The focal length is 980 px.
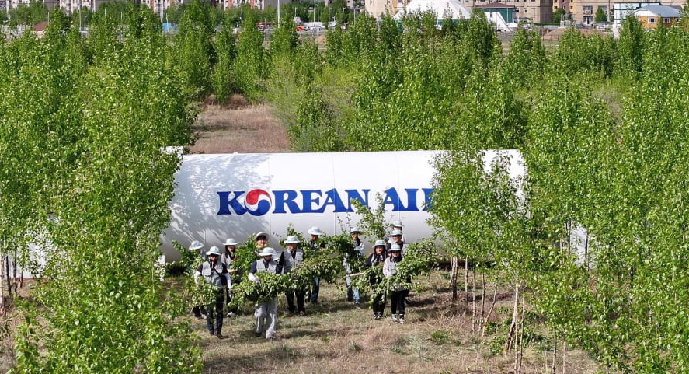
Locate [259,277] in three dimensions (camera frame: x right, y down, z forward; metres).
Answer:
(-1.90, 2.00, 21.76)

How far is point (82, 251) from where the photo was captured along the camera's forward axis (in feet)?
51.9

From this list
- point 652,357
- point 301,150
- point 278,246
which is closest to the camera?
point 652,357

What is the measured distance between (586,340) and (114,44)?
106ft

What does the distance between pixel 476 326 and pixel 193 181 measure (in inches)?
372

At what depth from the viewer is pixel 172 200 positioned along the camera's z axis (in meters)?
27.5

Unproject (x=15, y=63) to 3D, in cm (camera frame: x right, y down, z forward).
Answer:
(-1272, -478, 3782)

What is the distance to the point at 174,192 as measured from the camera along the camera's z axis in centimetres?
2766

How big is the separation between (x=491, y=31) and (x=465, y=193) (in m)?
54.3

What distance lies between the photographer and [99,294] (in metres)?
12.9

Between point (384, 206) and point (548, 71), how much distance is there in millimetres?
18562

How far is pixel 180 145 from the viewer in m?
30.5

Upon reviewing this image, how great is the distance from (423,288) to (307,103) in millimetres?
18249

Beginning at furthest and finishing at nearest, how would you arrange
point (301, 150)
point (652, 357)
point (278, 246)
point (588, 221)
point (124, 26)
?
point (124, 26) > point (301, 150) > point (278, 246) > point (588, 221) > point (652, 357)

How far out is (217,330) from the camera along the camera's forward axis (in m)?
22.4

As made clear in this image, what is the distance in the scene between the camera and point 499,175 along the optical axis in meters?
21.6

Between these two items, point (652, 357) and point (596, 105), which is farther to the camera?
point (596, 105)

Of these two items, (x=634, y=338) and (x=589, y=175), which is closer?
(x=634, y=338)

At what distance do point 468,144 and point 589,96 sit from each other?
26.5 feet

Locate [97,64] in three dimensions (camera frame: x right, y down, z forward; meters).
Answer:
(-13.44, -6.63, 53.13)

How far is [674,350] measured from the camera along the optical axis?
12581 millimetres

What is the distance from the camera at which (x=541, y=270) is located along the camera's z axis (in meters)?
18.7

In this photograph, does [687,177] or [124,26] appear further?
[124,26]
